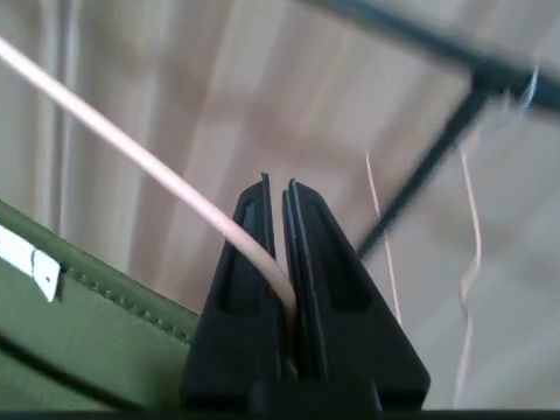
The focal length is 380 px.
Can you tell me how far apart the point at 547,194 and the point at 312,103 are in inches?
17.55

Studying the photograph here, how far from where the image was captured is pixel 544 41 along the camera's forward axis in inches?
20.73

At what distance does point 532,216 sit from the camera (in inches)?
28.36

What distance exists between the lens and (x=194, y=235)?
2.695 feet

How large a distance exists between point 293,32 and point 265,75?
0.078 metres

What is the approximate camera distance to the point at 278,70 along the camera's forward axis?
0.583 meters

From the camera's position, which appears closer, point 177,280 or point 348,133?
point 348,133

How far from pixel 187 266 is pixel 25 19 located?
58.2cm

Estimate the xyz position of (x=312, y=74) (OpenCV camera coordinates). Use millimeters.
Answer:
(48, -207, 579)

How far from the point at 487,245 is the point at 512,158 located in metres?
0.204

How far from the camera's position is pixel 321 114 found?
24.37 inches

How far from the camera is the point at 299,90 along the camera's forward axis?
59.9 centimetres

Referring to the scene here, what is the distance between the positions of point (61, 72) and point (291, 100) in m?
0.416

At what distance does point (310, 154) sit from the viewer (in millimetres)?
672

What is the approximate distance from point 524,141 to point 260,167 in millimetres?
434

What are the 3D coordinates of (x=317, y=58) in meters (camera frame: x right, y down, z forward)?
(0.055, -0.224, 0.564)

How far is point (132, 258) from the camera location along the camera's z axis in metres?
0.918

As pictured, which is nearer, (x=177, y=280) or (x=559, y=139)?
(x=559, y=139)

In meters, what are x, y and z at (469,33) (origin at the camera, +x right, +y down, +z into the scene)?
(0.253, -0.237, 0.522)

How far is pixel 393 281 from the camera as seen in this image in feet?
2.931
